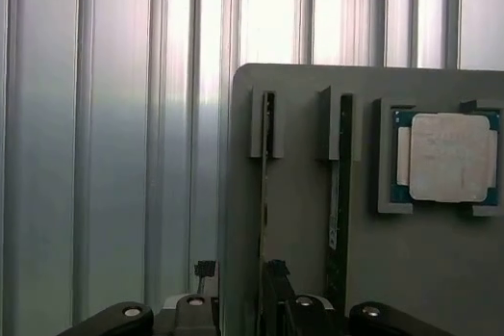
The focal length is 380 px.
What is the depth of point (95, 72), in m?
0.204
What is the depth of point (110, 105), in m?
0.203
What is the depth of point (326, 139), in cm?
18.0
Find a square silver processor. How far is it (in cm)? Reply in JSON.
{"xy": [453, 160], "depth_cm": 18.1}
